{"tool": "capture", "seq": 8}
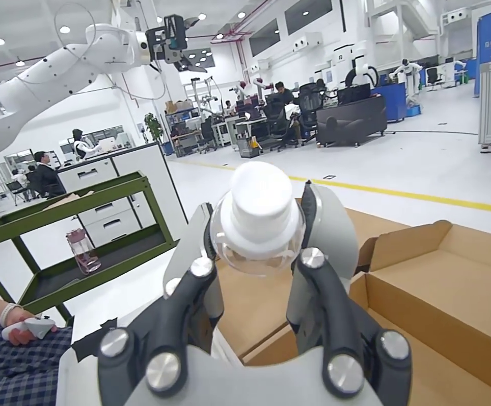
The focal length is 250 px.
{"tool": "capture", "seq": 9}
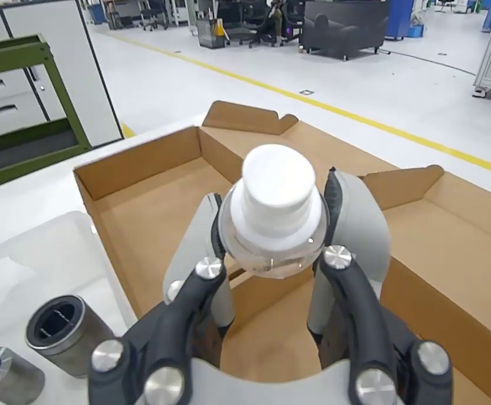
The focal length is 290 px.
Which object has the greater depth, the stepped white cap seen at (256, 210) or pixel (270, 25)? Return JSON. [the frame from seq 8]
{"answer": "pixel (270, 25)"}

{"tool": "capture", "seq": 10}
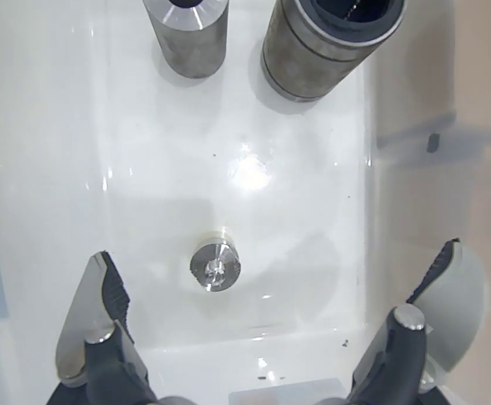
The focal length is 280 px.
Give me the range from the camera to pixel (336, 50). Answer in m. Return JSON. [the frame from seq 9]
{"answer_m": 3.48}

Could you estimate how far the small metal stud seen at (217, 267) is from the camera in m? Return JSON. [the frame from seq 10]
{"answer_m": 0.13}

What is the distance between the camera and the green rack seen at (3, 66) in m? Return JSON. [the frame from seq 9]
{"answer_m": 0.79}

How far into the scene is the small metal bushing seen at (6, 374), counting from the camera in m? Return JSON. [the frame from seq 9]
{"answer_m": 0.25}

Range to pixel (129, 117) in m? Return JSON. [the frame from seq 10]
{"answer_m": 0.18}

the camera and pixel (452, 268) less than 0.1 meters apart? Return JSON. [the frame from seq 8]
{"answer": false}

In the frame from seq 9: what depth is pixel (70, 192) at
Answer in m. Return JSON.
{"answer_m": 0.54}

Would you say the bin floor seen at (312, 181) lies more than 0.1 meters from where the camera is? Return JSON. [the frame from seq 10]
{"answer": true}

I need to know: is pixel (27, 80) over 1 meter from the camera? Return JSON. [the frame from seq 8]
{"answer": false}

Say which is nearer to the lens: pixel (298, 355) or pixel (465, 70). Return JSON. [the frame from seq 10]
{"answer": "pixel (465, 70)"}

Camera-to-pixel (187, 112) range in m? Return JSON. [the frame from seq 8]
{"answer_m": 6.44}

